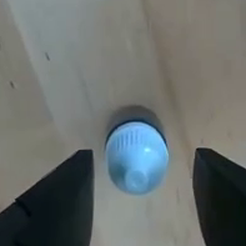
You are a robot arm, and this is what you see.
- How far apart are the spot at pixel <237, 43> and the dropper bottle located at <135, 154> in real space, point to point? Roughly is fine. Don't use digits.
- Six centimetres.
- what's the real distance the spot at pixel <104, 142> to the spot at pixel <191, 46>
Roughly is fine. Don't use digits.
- Five centimetres.
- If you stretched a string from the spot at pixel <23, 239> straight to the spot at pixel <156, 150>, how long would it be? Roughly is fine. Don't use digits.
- Five centimetres.
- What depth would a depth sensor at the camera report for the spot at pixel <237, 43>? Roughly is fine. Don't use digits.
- Fourteen centimetres.
